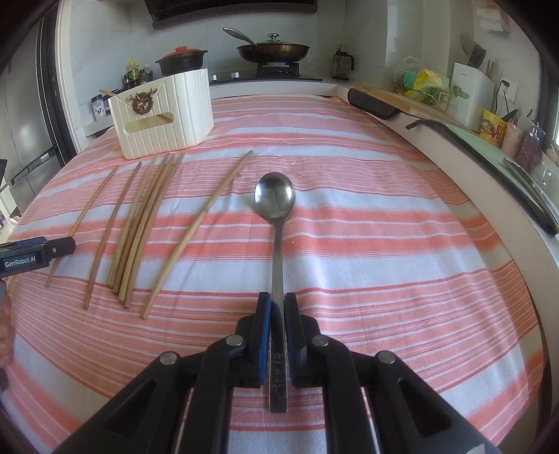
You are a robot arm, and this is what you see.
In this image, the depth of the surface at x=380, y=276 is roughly 0.139 m.
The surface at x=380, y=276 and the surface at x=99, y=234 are 0.264 m apart.
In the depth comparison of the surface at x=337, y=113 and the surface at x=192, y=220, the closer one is the surface at x=192, y=220.
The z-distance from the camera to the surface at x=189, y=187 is 0.218 m.
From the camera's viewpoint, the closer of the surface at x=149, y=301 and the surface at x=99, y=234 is the surface at x=149, y=301.
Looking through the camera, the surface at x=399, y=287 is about 0.132 m away.
